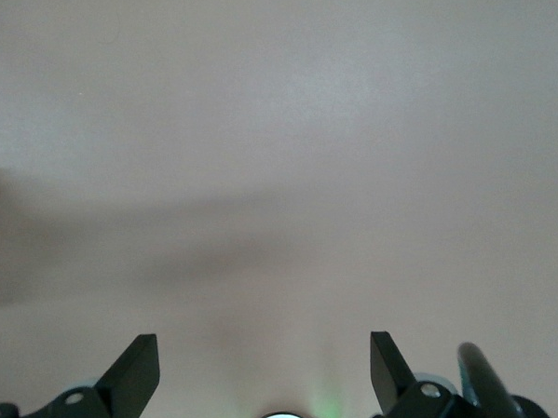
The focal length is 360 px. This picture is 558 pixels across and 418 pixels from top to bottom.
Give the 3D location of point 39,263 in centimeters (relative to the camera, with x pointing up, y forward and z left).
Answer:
(-10.2, 67.7, 44.5)

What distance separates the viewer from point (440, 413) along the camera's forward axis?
3.71 inches

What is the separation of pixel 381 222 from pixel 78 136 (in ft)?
1.82

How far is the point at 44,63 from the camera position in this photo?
607 mm

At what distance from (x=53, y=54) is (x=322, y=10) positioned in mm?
453

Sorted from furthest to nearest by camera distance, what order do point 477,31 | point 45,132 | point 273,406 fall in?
point 273,406
point 45,132
point 477,31

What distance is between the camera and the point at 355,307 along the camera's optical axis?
685 millimetres

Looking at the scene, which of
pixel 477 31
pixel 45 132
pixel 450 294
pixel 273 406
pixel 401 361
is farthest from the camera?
pixel 273 406

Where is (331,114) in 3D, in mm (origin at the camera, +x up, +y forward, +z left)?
(161, 615, -90)

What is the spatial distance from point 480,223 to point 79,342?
795mm

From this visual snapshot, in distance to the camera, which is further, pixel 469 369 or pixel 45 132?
pixel 45 132

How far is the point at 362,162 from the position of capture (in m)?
0.63

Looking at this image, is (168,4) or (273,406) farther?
(273,406)

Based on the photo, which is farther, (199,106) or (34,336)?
(34,336)

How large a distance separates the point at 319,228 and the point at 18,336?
2.027ft

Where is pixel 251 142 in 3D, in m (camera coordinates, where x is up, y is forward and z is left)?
(0.115, 0.627, 0.046)

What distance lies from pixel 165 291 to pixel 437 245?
515 millimetres

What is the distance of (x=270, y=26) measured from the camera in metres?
0.59

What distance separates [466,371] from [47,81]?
723 mm

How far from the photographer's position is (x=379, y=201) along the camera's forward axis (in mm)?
643

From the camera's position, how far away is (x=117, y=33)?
595 mm

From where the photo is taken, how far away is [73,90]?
61.5 centimetres

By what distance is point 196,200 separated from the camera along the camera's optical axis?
0.65m
